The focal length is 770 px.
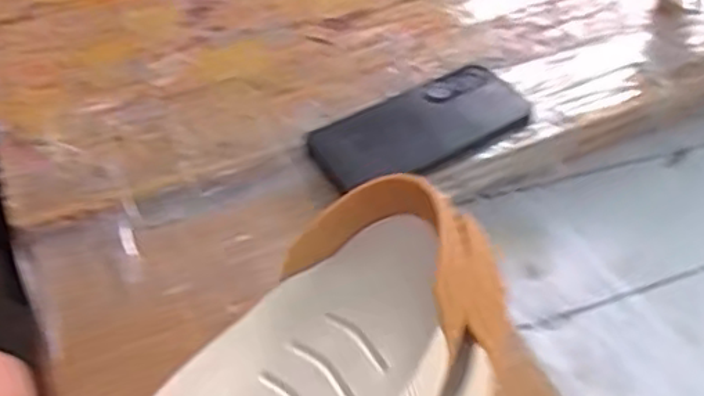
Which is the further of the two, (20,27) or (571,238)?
(20,27)

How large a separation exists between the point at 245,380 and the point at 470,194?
349 millimetres

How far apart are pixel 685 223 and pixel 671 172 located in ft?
0.221

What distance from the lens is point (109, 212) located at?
57.1 cm

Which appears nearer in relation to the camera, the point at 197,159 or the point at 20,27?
the point at 197,159

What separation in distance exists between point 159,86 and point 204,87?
3.6cm

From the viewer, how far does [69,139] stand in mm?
625

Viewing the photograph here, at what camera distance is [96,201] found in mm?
578

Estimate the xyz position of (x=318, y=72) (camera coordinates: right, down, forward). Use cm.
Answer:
(-2.6, -10.8, 67.8)

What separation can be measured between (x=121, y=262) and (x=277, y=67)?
23.7cm

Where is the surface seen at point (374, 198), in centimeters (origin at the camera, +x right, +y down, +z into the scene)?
(1.0, 0.0, 31.0)

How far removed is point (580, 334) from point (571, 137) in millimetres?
165

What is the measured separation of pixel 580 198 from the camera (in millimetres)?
611

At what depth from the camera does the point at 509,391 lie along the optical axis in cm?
43.7

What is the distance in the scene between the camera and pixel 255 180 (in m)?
0.588

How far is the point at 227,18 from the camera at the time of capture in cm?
74.5

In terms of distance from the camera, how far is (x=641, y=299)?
1.740ft

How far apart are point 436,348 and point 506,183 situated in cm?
38.8

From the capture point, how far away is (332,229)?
31.7 cm

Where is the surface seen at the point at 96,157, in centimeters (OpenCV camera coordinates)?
(-18.9, -3.0, 60.9)
